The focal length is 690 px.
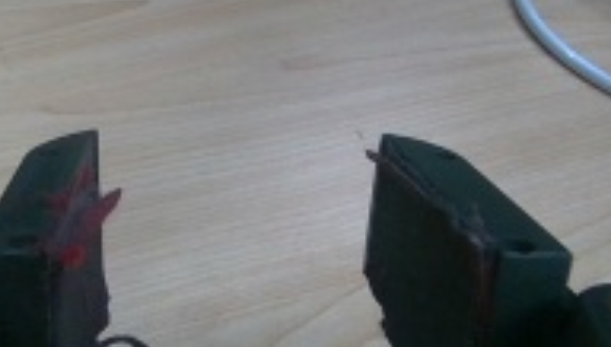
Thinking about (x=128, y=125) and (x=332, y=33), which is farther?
(x=332, y=33)

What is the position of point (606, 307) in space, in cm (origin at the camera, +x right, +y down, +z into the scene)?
(2.9, 1.3, 7.5)

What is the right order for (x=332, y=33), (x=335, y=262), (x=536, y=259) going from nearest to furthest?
(x=536, y=259), (x=335, y=262), (x=332, y=33)

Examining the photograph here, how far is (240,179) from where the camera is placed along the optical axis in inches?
8.69

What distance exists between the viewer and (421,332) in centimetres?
9.4

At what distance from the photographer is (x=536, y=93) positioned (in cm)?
28.4

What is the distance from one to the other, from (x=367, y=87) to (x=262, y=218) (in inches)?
3.08

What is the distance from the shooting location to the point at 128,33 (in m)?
0.26

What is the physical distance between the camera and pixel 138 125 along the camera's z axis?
0.23 meters

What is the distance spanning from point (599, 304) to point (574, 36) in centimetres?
26.5

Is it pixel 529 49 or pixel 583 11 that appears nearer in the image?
pixel 529 49

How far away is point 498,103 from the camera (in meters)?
0.28

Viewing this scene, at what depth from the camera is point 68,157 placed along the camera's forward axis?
0.09 meters

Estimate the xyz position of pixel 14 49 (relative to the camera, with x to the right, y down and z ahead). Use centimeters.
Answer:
(-10.7, -4.6, 23.9)

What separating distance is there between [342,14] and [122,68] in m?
0.10

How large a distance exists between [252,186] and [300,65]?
67 millimetres

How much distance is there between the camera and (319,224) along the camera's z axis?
0.22m

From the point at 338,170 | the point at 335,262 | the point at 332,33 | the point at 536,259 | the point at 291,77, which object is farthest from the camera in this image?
the point at 332,33

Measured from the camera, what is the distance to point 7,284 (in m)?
0.07

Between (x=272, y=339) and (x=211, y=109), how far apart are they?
0.09 meters

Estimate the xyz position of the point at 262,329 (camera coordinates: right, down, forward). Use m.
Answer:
(-0.012, 0.042, 0.187)

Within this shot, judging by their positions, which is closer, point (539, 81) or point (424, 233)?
point (424, 233)

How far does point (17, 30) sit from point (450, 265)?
0.21 m
